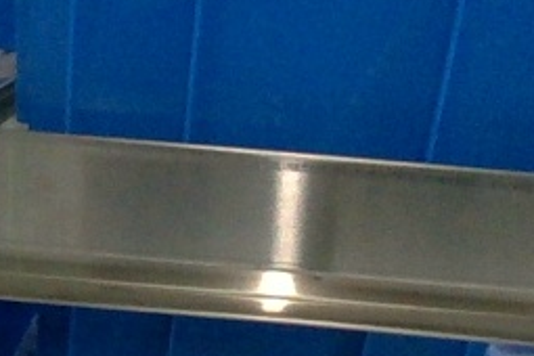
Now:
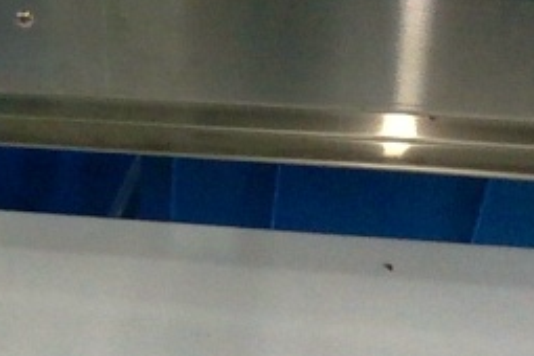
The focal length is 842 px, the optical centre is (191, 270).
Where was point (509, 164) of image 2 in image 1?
[384, 319]
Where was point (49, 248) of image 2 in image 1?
out of view
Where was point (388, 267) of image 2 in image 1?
out of view
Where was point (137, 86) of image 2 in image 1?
[55, 240]
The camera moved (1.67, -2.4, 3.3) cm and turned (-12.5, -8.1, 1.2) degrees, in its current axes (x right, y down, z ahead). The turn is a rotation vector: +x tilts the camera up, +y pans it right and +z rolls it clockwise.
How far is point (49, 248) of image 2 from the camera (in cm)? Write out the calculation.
Match in image 1: out of view, so can't triangulate
Depth by eye: about 51.6 cm
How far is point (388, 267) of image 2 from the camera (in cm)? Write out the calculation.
Match in image 1: out of view, so can't triangulate
Depth by eye: about 49.4 cm
